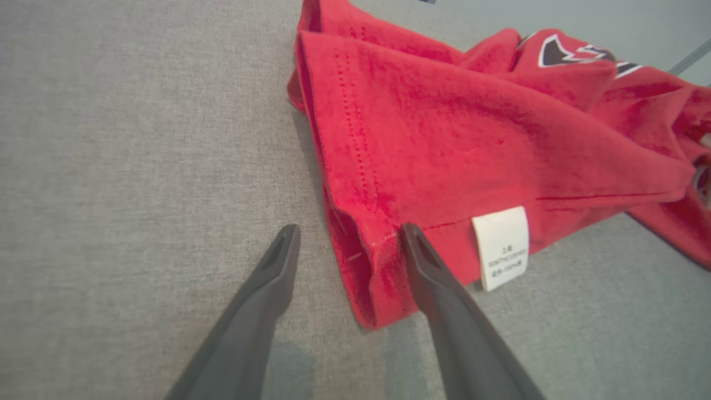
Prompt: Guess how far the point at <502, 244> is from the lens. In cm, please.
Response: 11.7 cm.

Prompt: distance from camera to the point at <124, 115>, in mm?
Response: 108 mm.

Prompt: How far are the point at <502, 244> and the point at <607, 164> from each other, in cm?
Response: 5.9 cm.

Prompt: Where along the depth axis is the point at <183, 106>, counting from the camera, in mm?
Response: 118 mm.

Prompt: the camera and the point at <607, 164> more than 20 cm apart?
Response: Nope.

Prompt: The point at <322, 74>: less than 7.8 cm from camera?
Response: Nope.

